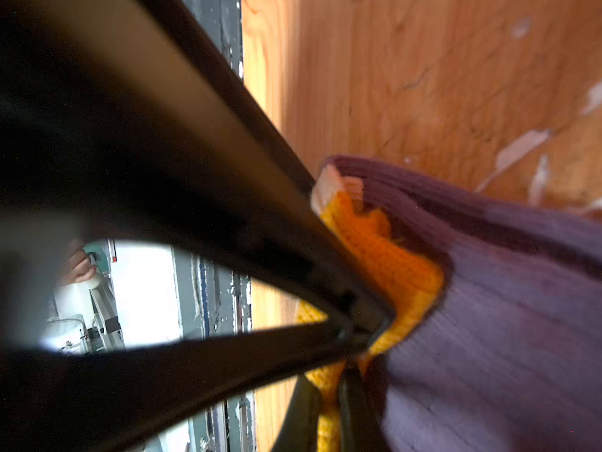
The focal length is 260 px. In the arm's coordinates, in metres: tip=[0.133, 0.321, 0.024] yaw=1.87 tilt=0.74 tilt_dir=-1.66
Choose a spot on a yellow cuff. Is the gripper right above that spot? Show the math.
Yellow cuff: pixel (391, 263)
Spot straight below the gripper: (347, 343)
Error right in the picture ≈ 0.025 m
Error up in the picture ≈ 0.045 m
Picture right, in the arm's axes = (cos(yaw), sin(yaw)) = (cos(1.87), sin(1.87)) = (-0.295, 0.956)
Picture up, in the arm's axes = (-sin(yaw), cos(yaw)) = (-0.956, -0.295)
Move = error right × picture right + error up × picture up = 0.025 × (-0.295, 0.956) + 0.045 × (-0.956, -0.295) = (-0.050, 0.011) m
Target = tip + move = (0.133, 0.321) + (-0.050, 0.011) = (0.083, 0.332) m
Length of the move = √((-0.050)² + 0.011²) = 0.051 m
Lined up (within 0.02 m)? 0.051 ≥ 0.02, so no
